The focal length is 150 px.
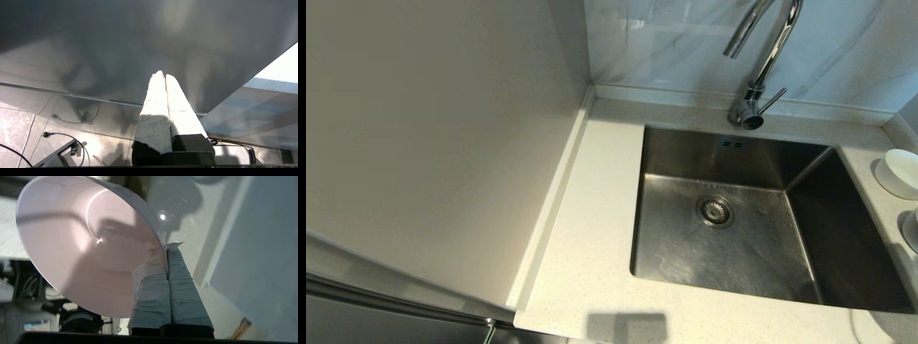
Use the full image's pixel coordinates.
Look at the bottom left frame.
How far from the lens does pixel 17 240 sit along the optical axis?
25.1 centimetres

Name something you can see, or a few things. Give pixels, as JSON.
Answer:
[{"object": "pale pink bowl", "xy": [81, 250]}]
